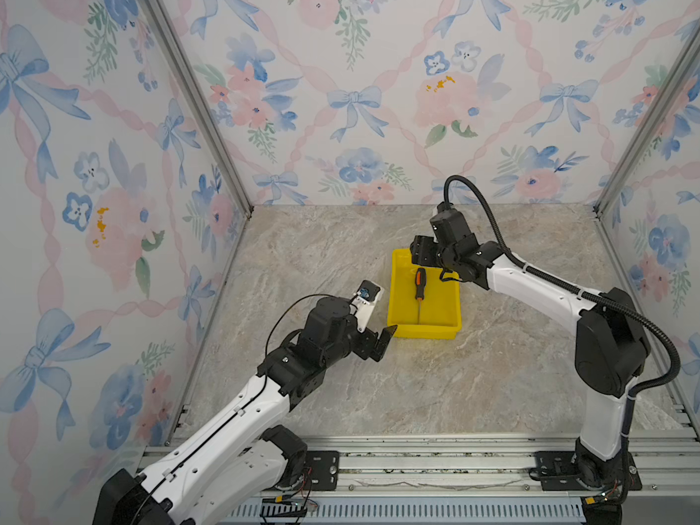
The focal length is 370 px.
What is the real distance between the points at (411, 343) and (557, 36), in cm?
80.5
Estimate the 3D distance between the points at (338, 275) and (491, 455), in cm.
58.4
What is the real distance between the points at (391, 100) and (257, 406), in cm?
78.1
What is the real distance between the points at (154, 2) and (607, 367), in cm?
106.7
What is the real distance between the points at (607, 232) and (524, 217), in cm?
28.5
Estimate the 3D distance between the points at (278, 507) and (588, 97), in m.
1.19
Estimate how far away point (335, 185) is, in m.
1.20
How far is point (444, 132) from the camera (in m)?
1.05
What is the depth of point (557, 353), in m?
0.92
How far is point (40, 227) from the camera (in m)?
0.54
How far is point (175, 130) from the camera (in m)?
0.89
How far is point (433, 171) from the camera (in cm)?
116.0
